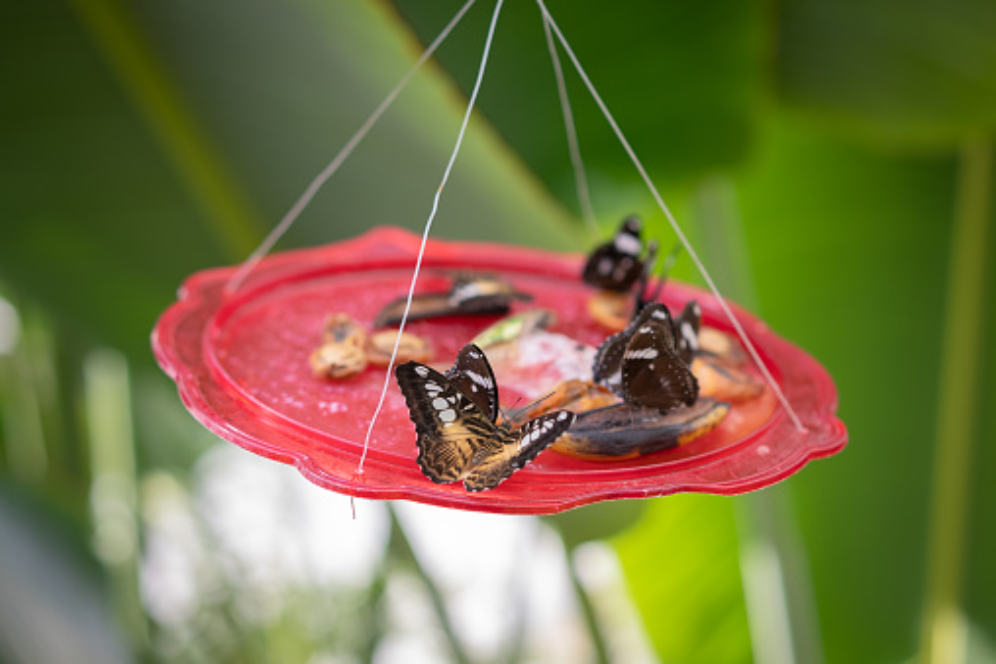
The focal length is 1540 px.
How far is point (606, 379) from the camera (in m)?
0.729
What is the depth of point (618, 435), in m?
0.677
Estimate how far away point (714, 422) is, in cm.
70.1
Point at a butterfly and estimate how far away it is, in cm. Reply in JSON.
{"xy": [471, 424], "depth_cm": 64.8}
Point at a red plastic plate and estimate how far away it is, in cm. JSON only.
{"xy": [336, 416], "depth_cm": 70.9}
